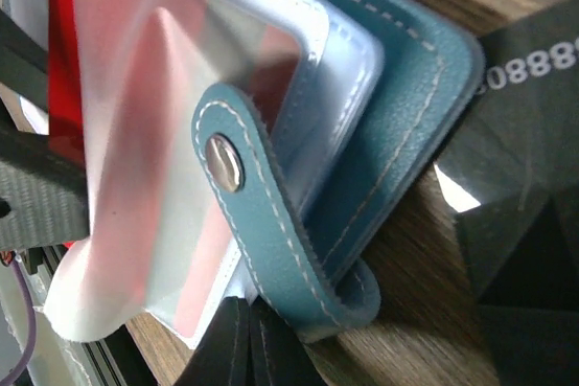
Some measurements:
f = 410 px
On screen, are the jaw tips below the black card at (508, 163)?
Yes.

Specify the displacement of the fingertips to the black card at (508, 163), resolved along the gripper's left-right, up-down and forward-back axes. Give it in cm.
Right by 3.2 cm / up by 5.1 cm / back by 2.5 cm.

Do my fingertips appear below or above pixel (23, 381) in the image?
Above.

